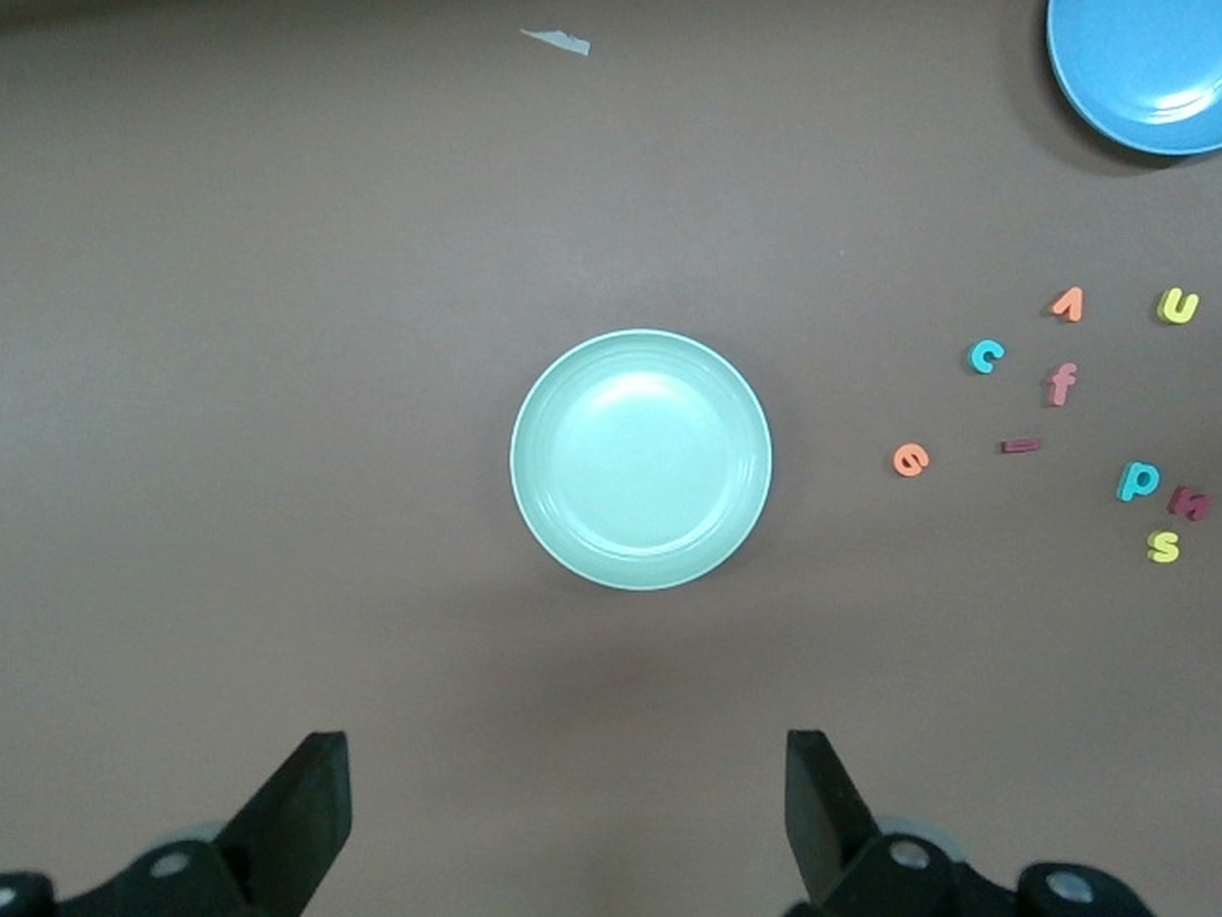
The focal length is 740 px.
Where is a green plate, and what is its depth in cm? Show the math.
Position in the image: (642, 459)
Edges: (510, 459), (772, 459)
Span in the image = 772 - 510 = 262 px
True span ≈ 19.8 cm
Distance from the camera = focal length · true span / span in the image = 740 · 19.8 / 262 = 55.9 cm
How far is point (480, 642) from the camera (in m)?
0.598
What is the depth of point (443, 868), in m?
0.616
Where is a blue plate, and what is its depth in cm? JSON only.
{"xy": [1146, 67], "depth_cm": 54.9}
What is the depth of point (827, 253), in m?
0.568
